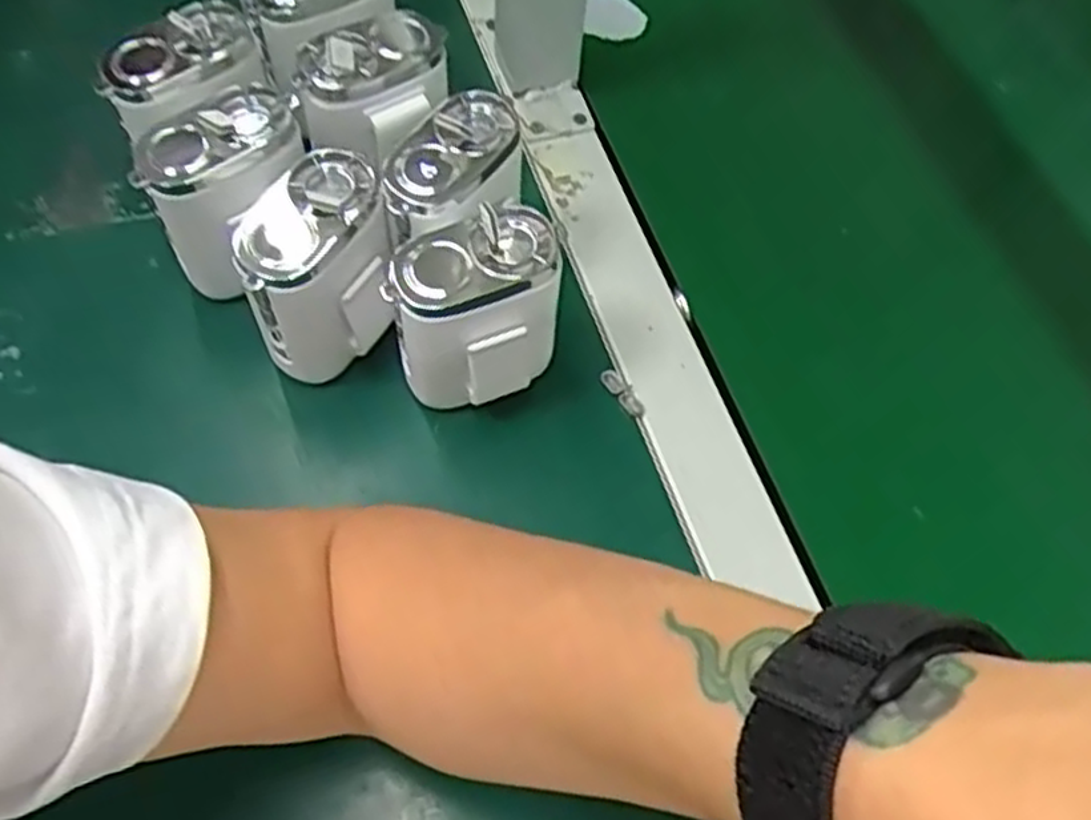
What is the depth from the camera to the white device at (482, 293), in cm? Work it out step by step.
Edges: (480, 205), (480, 405)
Actual span across the line of sight ≈ 8.4 cm
Apparent span = 405 - 205 = 200 px
Focal length ≈ 930 px
Distance = focal length · actual span / apparent span = 930 · 8.4 / 200 = 39.1 cm
